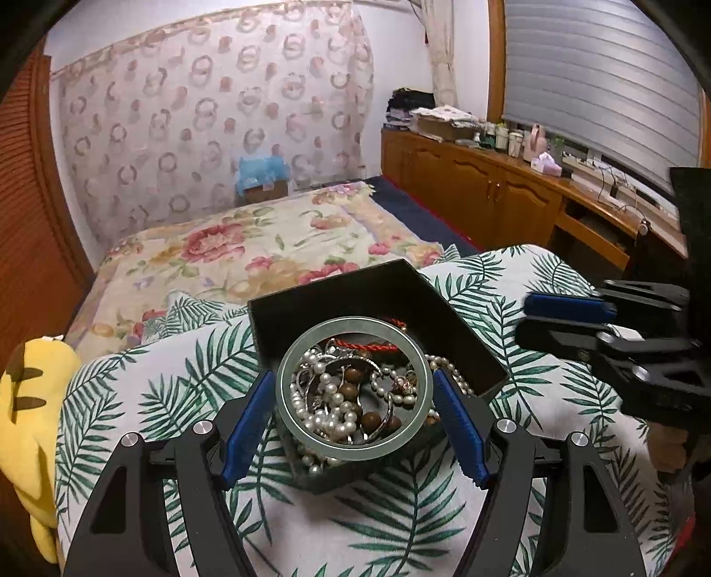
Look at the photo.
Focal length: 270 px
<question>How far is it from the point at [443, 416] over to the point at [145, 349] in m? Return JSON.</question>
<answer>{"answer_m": 0.265}</answer>
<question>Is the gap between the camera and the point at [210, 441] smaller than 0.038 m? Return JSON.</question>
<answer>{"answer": false}</answer>
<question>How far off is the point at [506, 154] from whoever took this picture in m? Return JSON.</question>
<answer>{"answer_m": 1.273}</answer>
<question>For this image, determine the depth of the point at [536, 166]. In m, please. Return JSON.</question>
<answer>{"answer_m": 1.009}</answer>
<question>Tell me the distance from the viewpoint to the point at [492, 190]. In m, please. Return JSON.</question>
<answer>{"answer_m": 1.230}</answer>
